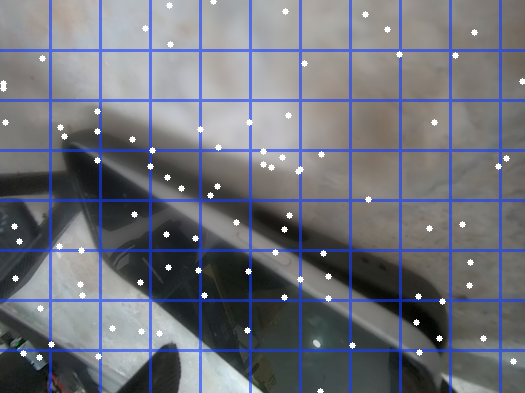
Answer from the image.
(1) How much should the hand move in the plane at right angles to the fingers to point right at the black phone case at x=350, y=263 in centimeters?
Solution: Right by 2.0 cm / up by 3.7 cm.
